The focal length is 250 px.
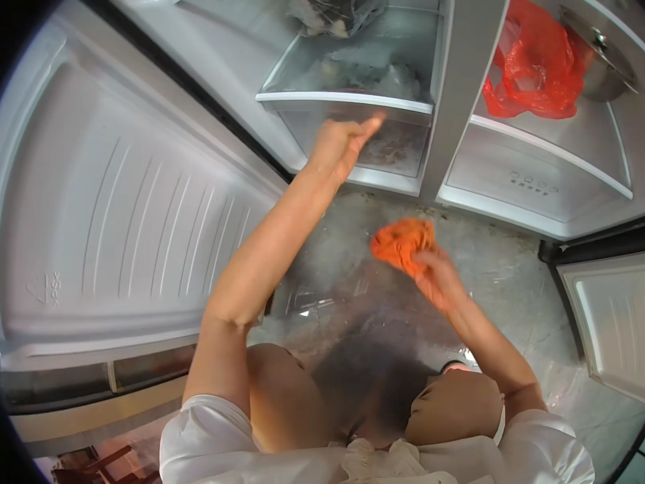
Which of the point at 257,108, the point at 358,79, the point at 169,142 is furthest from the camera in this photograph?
the point at 257,108

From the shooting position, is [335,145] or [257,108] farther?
[257,108]

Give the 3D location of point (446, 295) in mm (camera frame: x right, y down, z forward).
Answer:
(197, 85, 351)

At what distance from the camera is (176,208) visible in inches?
12.38

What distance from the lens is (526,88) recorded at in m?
0.180

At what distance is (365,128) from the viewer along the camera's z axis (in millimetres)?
352

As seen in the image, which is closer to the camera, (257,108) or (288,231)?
(288,231)

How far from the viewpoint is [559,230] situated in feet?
1.347

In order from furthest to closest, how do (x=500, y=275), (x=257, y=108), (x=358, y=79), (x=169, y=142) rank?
(x=500, y=275) > (x=257, y=108) > (x=358, y=79) > (x=169, y=142)

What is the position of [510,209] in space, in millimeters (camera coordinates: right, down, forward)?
(451, -85, 465)

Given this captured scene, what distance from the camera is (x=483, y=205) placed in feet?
1.577

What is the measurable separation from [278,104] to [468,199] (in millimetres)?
463

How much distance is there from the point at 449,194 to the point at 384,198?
189mm

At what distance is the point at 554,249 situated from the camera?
450 millimetres

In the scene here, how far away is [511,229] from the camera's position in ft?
1.742

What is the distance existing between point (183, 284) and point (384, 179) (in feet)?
1.549

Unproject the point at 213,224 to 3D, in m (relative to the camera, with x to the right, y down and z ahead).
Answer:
(-0.193, -0.031, 0.403)

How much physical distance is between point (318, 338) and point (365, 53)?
67.2 centimetres

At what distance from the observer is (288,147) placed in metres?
0.524

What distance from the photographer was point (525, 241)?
1.680 feet

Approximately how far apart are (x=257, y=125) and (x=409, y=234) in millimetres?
361

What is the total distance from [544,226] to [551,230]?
0.028 meters

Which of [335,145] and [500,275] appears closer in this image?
[335,145]
